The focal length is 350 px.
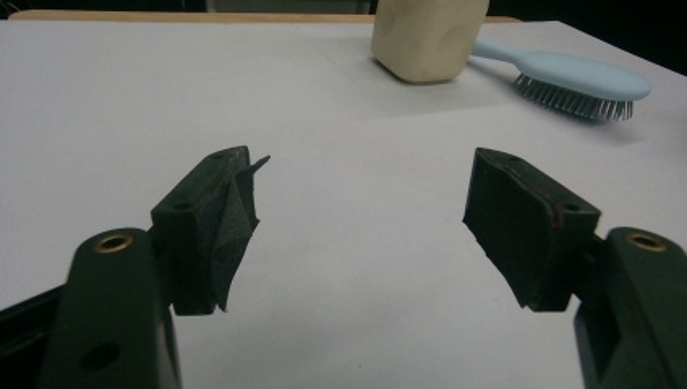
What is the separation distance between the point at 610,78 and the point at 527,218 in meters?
0.333

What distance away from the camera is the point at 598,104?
1.088 feet

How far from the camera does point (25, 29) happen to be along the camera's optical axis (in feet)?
1.015

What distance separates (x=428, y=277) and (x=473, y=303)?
0.079 feet

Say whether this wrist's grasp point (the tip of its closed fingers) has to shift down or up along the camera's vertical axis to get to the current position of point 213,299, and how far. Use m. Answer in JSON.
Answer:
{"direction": "down", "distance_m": 0.029}

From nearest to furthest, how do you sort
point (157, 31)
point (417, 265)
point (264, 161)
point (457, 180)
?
point (417, 265) < point (264, 161) < point (457, 180) < point (157, 31)

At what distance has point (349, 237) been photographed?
0.188 metres

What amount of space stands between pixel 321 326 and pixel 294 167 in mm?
108

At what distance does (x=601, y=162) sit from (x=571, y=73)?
9.4cm

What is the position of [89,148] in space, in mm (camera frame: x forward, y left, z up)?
(208, 152, 28)

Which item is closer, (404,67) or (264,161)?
(264,161)

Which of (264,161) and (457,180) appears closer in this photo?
(264,161)

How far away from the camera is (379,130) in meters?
0.275

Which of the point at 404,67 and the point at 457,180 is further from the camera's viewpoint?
the point at 404,67

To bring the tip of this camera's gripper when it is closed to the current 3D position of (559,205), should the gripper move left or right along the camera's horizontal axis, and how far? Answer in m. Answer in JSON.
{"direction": "right", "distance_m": 0.043}

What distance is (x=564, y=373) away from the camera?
0.490 ft

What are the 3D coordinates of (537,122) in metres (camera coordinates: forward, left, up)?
(0.332, -0.184, 0.069)

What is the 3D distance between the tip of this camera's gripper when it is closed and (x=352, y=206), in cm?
9.9

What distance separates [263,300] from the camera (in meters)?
0.153

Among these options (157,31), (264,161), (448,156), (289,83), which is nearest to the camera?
(264,161)

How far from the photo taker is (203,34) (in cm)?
36.2

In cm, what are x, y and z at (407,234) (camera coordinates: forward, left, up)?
(19.7, -3.5, -2.2)

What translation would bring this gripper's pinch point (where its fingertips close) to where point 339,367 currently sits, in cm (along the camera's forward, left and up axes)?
(2.9, 0.6, -7.2)

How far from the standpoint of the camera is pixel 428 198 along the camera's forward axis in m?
0.223

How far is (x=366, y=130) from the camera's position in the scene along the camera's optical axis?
0.893ft

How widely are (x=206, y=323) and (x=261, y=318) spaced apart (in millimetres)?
22

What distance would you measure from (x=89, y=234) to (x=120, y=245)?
11.7cm
